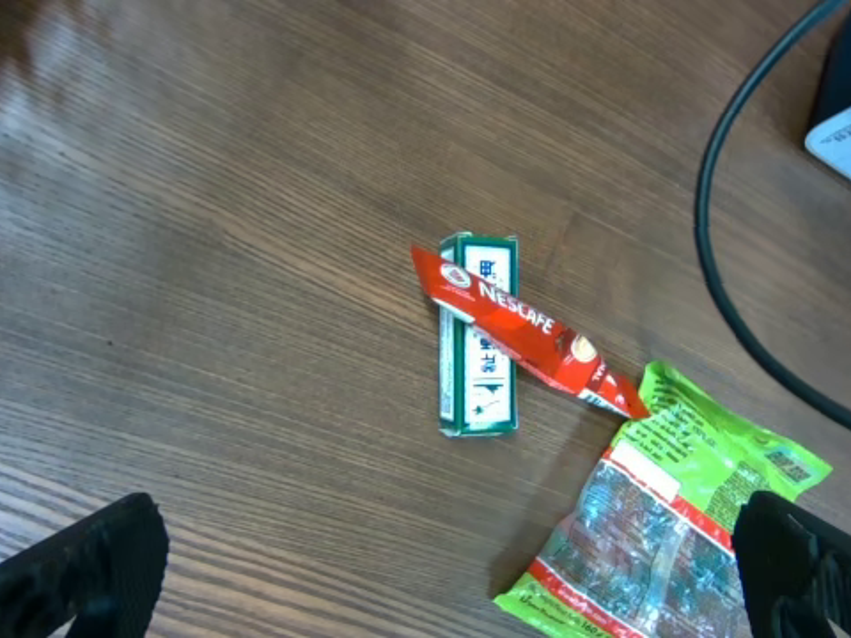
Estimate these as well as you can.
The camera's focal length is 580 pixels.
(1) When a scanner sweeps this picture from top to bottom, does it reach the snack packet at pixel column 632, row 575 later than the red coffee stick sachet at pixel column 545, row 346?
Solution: yes
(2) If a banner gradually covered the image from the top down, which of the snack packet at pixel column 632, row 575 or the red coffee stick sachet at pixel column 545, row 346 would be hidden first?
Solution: the red coffee stick sachet
